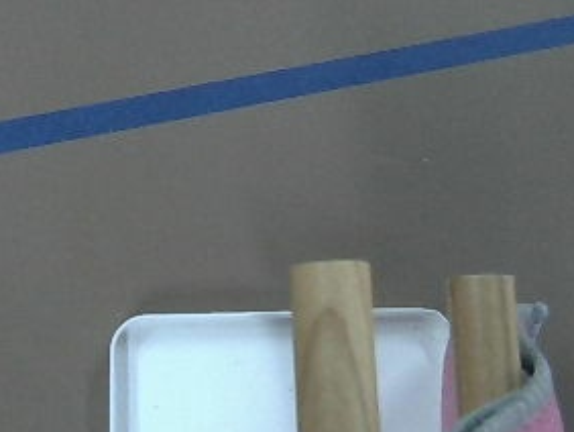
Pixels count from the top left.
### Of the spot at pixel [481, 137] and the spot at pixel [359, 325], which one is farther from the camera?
the spot at pixel [481, 137]

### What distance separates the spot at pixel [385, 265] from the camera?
~30.7 centimetres

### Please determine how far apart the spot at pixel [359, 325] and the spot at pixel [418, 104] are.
~15.8 centimetres

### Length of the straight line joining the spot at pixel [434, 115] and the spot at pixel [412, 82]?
~1.3 centimetres

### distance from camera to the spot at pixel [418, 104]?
~31.7 centimetres

